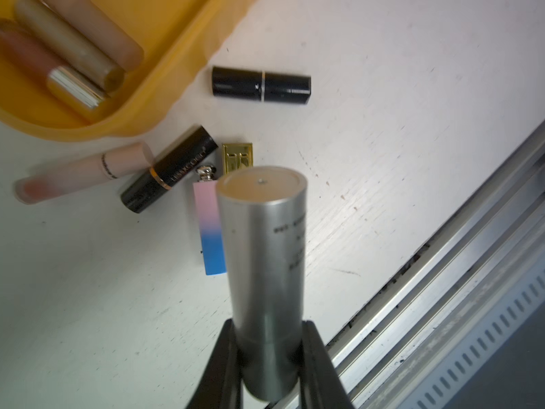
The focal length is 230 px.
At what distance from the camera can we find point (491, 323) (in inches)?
9.07

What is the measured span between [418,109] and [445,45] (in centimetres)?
5.8

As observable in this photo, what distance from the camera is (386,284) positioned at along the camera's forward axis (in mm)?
220

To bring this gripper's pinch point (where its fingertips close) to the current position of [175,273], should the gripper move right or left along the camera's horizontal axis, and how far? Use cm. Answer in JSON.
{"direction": "left", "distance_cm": 8.7}

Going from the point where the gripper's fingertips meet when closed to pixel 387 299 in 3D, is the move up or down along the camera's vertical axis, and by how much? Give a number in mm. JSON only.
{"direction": "down", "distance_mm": 37}

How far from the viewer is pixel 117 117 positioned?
0.123 m

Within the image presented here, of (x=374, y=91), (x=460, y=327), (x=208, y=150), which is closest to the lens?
(x=208, y=150)

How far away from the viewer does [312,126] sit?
19.7 centimetres

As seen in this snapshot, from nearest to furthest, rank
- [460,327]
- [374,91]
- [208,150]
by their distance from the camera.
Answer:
[208,150] < [374,91] < [460,327]

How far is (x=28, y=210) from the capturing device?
186 millimetres

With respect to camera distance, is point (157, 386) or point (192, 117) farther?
point (157, 386)

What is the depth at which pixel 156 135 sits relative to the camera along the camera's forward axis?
0.613ft

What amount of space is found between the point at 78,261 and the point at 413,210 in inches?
11.58

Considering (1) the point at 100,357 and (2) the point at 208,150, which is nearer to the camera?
(2) the point at 208,150

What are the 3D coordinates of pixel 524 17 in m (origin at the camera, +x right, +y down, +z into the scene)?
(0.238, -0.165, 0.203)

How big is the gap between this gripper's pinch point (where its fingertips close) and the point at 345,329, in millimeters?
156

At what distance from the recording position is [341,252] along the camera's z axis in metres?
0.211

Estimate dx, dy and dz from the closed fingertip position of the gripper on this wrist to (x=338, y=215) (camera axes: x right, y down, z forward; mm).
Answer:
(56, -40, 111)

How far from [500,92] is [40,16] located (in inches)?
14.72

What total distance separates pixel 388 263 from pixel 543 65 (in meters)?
0.236

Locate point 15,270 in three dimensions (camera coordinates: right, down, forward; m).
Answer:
(-0.201, 0.049, 0.190)

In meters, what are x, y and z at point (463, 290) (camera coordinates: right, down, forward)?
(0.195, 0.082, 0.226)

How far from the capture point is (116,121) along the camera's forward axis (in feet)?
0.402

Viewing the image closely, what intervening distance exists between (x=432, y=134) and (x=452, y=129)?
0.071 ft

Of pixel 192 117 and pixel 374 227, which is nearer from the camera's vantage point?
pixel 192 117

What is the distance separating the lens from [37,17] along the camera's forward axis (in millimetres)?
154

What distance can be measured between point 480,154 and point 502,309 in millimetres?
154
